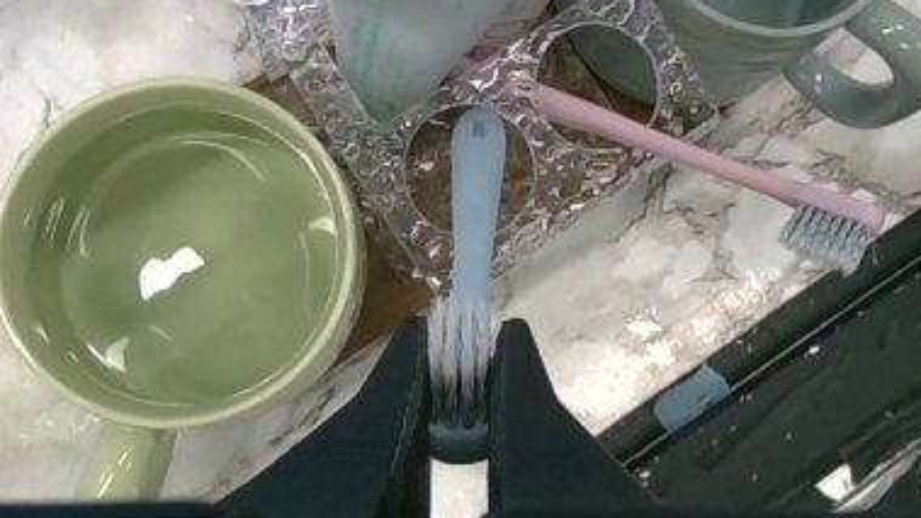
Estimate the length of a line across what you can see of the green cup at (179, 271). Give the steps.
Actual size ~ 9.0 cm
Edges: (15, 344), (351, 196)
Size in pixels = sqrt((351 - 15)**2 + (344 - 196)**2) = 367 px
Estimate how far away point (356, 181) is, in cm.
26.3
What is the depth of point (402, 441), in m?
0.097
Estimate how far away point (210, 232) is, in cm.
32.7
